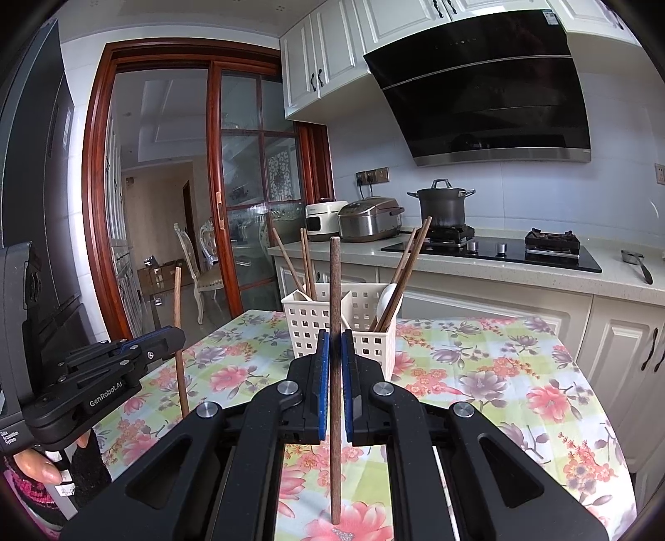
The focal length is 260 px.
greater camera distance (the spot at pixel (465,264), the spot at pixel (218,234)) = the spot at pixel (218,234)
greater camera distance (the spot at pixel (476,108), the spot at pixel (137,296)) = the spot at pixel (137,296)
greater camera distance (the spot at pixel (276,117), the spot at pixel (144,226)) = the spot at pixel (144,226)
depth to the spot at pixel (525,175) = 0.87 m
the spot at pixel (276,117) to the spot at pixel (476,108) dist = 1.34 m
